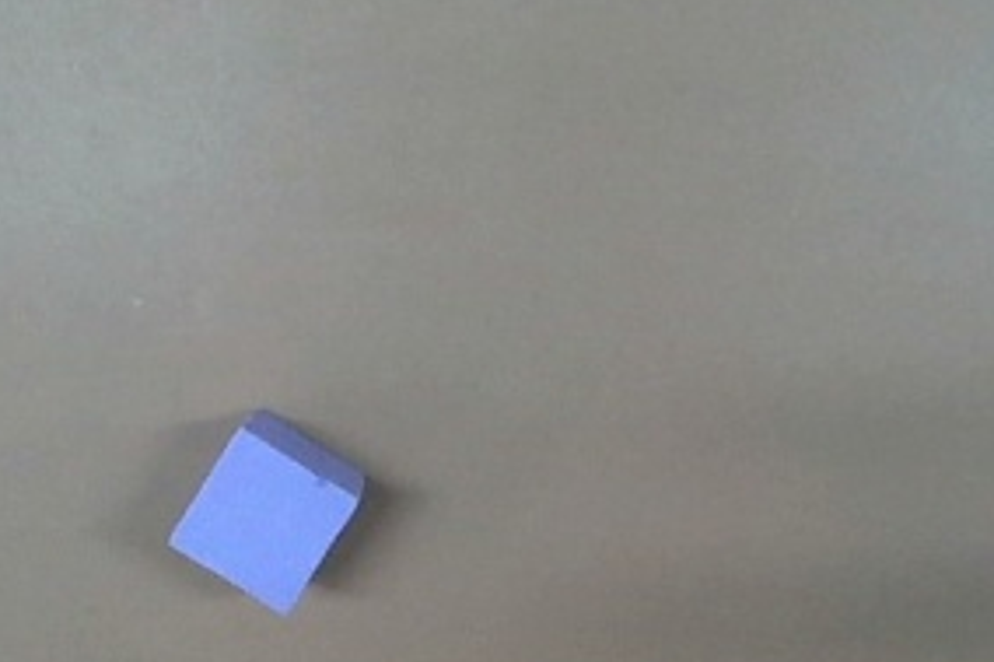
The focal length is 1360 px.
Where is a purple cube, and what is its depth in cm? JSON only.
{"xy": [278, 499], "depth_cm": 56.5}
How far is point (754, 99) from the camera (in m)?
0.60
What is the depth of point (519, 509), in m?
0.63
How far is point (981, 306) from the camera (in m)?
0.61
